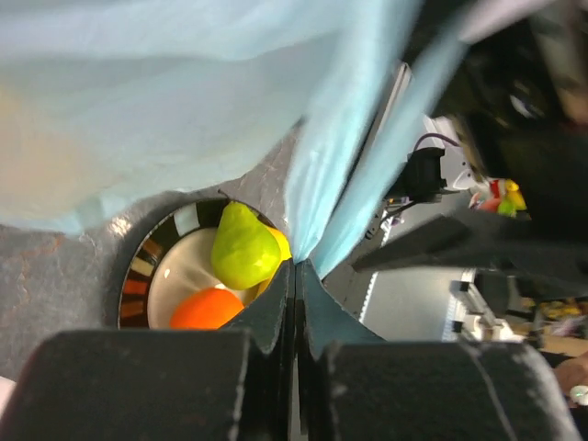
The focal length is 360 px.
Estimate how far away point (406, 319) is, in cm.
73.2
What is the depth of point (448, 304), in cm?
89.4
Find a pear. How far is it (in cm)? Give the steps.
Pixel: (245, 256)
Edge pixels: (218, 227), (265, 278)
Size in the image = √((265 − 218)² + (278 − 227)²) = 69 px
Actual size ≈ 7.2 cm
Depth = focal length × actual size / size in the image = 360 × 7.2 / 69 = 37.6 cm
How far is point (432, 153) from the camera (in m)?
0.560
